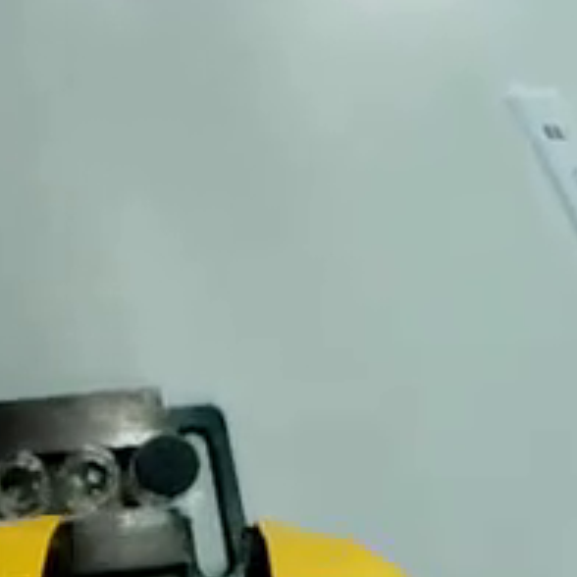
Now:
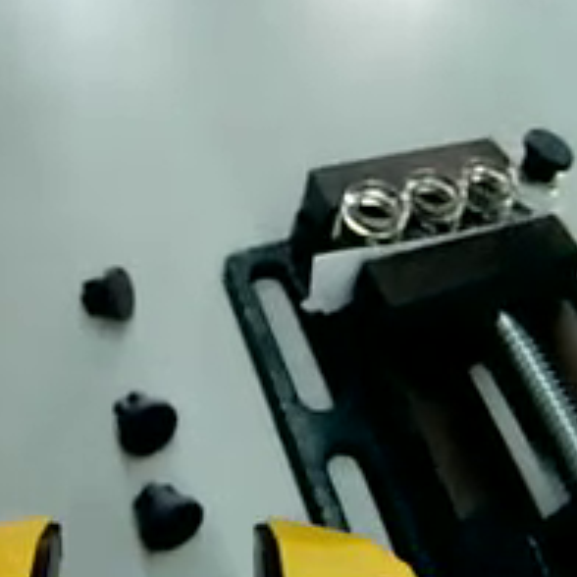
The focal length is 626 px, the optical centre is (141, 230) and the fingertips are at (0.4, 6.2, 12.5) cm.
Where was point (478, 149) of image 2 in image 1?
[126, 408]
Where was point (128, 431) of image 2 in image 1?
out of view
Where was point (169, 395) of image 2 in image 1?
out of view
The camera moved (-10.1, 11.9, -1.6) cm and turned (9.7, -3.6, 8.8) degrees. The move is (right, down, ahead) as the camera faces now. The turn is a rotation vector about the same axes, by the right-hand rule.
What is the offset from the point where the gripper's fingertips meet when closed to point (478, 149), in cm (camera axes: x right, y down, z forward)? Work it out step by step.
Match in image 1: (126, 408)
Lens distortion: large, but it has little effect on this depth
Without the rotation = (126, 408) rotated by (-9.7, 3.6, -8.8) degrees = (203, 527)
Parallax in y = 527 - 149 = 378 px
Pixels from centre = 527 - 230 = 297 px
Depth = (focal length × move down - pixels from centre × move ahead) / parallax = (626 × 11.9 - 297 × (-1.6)) / 378 = (7449.4 - (-475.2)) / 378 = 7924.6 / 378 = 21.0 cm
Right of the camera ≈ 12.7 cm
Down from the camera ≈ -3.1 cm
From the fingertips = (right, down, depth) - fingertips = (12.7, -3.1, 21.0) - (0.4, 6.2, 12.5) = (12.3, -9.3, 8.5) cm
Between the fingers? no
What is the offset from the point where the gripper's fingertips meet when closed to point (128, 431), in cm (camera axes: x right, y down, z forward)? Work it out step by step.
Match in image 1: out of view, so can't triangulate
Depth by eye ≈ 17.5 cm
Right of the camera ≈ -0.4 cm
Down from the camera ≈ 5.8 cm
From the fingertips = (right, down, depth) - fingertips = (-0.4, 5.8, 17.5) - (0.4, 6.2, 12.5) = (-0.8, -0.4, 5.0) cm
Between the fingers? no
